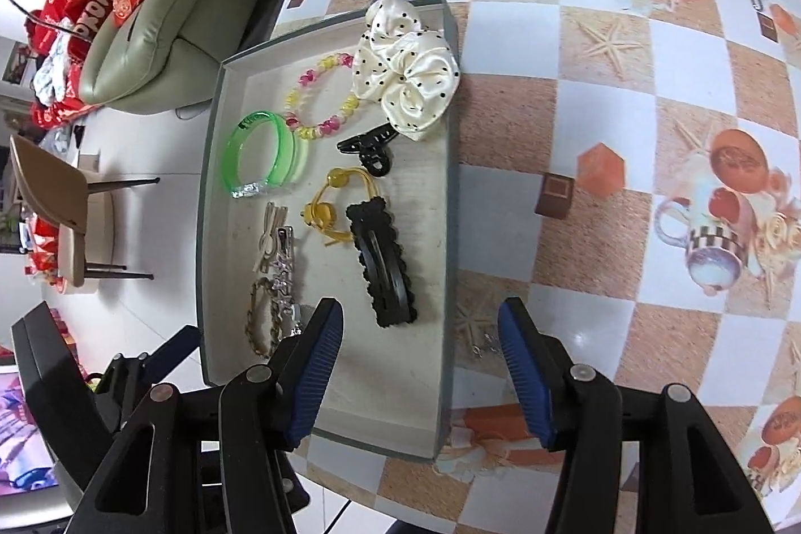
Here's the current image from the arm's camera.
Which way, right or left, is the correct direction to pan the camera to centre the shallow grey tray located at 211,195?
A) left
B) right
A)
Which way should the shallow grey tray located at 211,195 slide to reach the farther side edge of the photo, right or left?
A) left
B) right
B)
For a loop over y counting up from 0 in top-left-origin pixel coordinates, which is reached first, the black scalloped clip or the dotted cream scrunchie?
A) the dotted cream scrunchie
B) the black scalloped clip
A)
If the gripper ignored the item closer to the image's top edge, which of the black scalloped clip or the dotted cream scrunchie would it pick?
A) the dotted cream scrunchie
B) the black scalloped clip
B)
